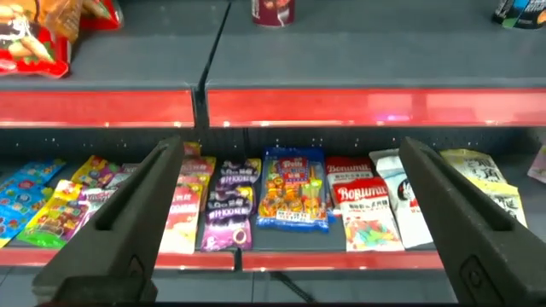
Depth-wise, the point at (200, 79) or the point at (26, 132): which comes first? The point at (200, 79)
